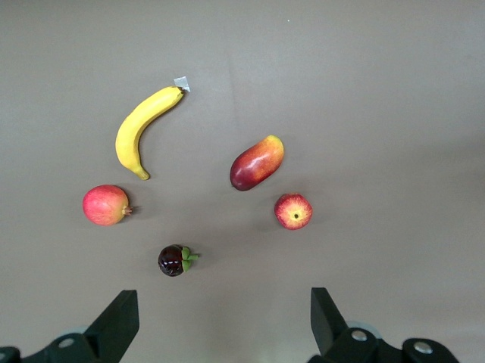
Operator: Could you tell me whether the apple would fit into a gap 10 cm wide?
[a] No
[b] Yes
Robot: b
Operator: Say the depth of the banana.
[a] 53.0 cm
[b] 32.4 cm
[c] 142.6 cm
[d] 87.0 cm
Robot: a
